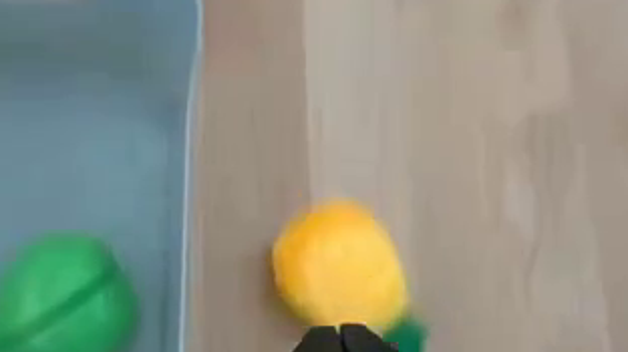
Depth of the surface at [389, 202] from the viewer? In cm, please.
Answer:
~30.0 cm
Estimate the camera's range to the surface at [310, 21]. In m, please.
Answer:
~0.319 m
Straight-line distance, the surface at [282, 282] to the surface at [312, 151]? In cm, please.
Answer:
~7.5 cm
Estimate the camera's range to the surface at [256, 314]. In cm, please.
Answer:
~26.9 cm
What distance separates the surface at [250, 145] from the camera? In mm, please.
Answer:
~292 mm
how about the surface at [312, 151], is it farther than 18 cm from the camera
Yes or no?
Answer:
Yes
